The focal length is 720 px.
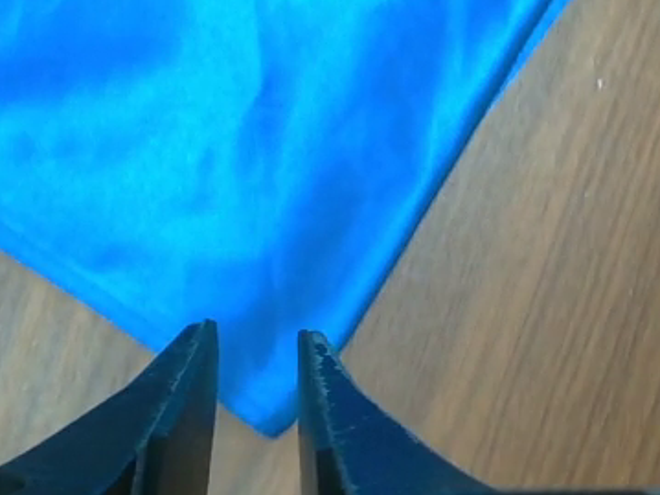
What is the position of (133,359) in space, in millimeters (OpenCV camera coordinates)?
(-60, 34, 217)

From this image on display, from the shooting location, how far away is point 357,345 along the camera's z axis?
0.23m

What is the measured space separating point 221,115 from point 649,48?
136 millimetres

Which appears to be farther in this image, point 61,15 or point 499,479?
point 499,479

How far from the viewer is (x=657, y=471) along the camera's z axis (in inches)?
9.63

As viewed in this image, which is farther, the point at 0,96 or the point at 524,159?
the point at 524,159

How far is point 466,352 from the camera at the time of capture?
0.23m

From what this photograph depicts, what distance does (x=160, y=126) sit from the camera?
207 millimetres

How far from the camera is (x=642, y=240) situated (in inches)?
9.25

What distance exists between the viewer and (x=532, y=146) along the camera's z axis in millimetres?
226

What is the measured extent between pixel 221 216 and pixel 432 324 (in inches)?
2.94

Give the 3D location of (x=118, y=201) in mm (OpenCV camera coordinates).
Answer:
(-62, -14, 208)

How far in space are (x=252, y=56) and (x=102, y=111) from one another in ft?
0.15

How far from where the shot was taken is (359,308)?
0.22 m

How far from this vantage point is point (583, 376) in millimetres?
237

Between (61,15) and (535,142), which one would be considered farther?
(535,142)

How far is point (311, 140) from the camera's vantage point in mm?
213

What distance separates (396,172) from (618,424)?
11.3 centimetres

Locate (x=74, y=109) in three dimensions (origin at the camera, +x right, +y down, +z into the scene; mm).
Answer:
(-74, -40, 204)

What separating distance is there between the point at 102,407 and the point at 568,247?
6.85 inches

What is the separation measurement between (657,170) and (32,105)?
19.4 centimetres
